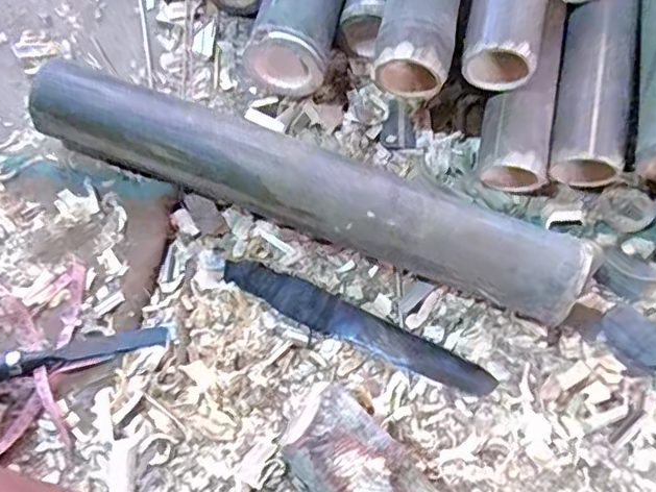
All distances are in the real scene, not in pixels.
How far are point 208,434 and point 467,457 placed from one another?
22.6cm

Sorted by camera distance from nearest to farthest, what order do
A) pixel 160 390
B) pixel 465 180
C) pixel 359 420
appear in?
pixel 359 420
pixel 160 390
pixel 465 180

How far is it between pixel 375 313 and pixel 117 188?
279mm

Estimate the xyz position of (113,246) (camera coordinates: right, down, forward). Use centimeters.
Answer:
(-20.7, 0.1, 58.5)

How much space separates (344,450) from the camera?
47.2 centimetres

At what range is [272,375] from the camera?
1.794 feet

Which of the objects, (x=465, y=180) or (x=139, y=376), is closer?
(x=139, y=376)

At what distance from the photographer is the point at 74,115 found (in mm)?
553

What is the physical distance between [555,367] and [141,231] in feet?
1.326

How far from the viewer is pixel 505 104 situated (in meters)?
0.568

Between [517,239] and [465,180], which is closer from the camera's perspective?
[517,239]

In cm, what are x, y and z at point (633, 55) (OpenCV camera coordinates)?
(28.3, -17.7, 56.8)

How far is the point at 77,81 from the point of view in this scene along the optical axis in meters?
0.543

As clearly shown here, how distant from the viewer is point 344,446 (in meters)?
0.473

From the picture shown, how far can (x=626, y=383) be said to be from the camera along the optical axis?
53.4 centimetres

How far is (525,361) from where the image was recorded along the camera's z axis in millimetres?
552

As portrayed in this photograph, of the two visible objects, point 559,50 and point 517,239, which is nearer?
point 517,239

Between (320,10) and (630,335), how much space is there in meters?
0.413

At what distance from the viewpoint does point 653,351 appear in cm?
54.4

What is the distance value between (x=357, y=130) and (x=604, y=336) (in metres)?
0.305

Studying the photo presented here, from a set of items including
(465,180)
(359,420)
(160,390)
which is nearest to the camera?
(359,420)

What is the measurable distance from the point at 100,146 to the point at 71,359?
0.196 m

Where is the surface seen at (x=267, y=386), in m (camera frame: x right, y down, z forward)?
(-0.054, 0.125, 0.544)
